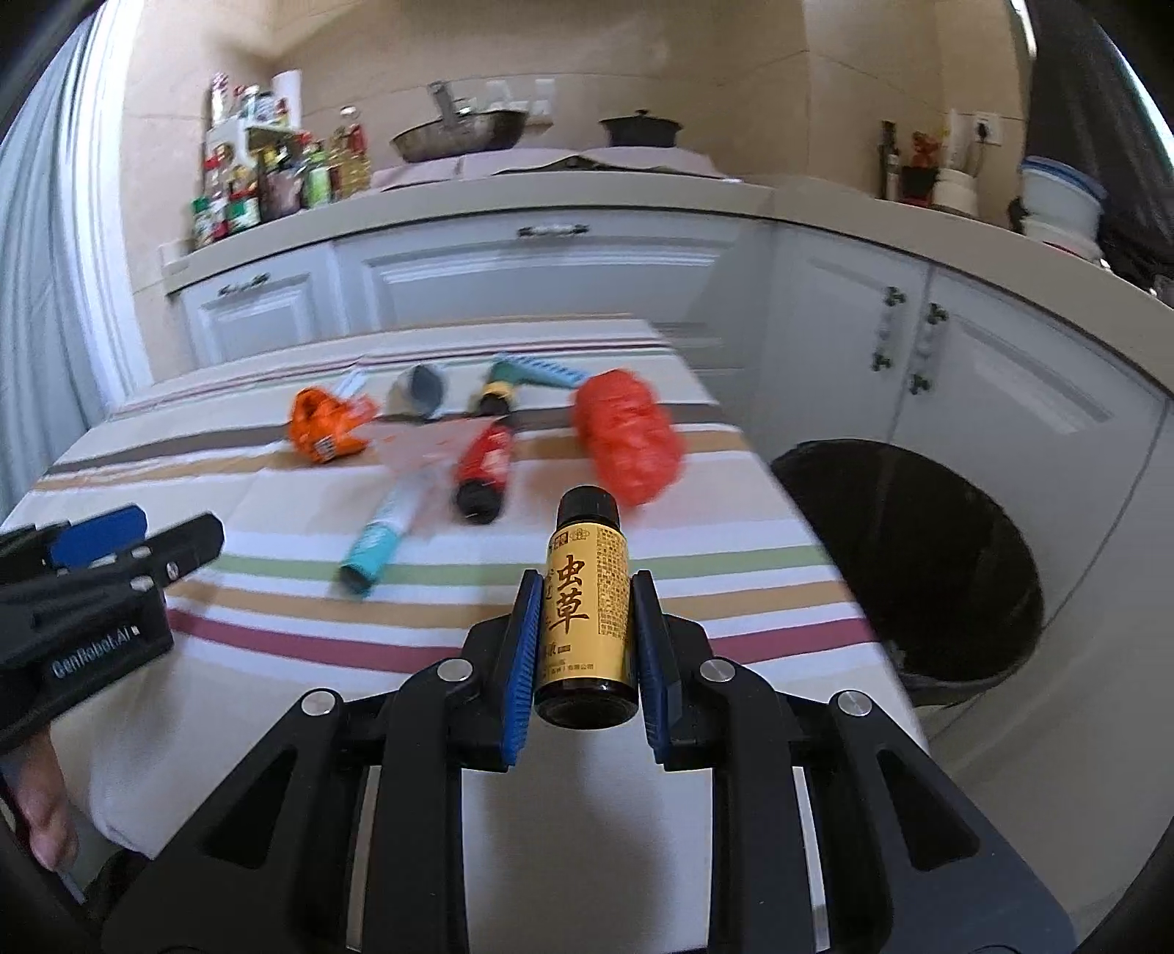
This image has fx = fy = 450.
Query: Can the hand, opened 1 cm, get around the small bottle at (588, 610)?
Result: no
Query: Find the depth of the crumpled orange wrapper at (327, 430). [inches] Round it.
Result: The depth is 9 in.
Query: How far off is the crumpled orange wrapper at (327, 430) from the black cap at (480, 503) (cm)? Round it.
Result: I get 11 cm.
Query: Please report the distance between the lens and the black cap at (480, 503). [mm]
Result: Depth: 186 mm.
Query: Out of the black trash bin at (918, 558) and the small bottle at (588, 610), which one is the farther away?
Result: I think the black trash bin.
